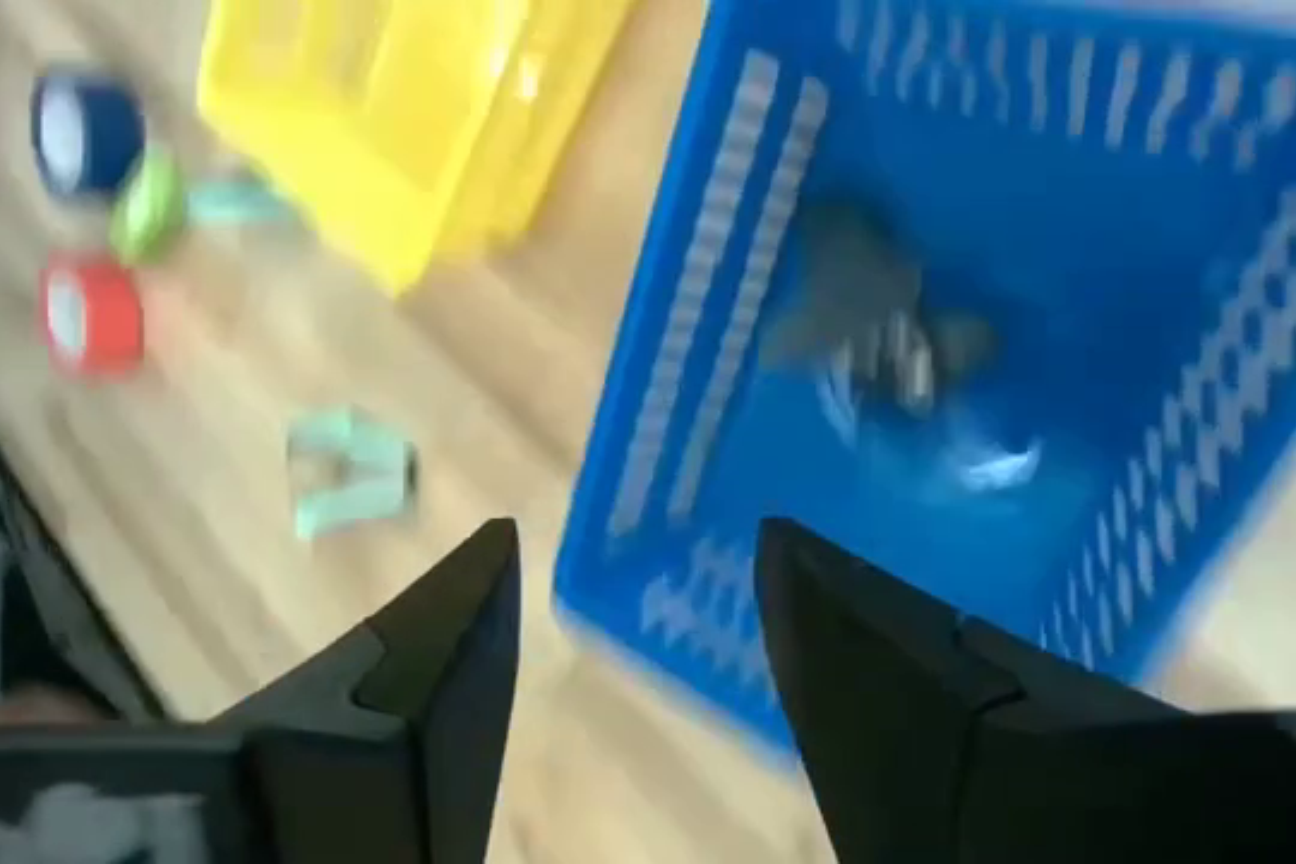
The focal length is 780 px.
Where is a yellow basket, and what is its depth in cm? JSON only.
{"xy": [402, 104], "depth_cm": 26.8}
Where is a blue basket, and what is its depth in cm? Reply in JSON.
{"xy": [1100, 154], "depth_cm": 16.2}
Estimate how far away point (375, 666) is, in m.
0.065
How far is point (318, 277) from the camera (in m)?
0.315
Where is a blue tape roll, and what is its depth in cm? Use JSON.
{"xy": [87, 118], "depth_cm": 35.5}
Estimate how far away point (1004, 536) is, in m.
0.187
